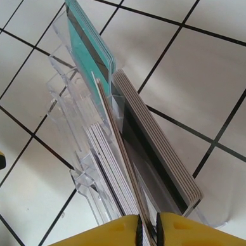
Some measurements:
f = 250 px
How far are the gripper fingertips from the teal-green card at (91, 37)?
0.130 m.

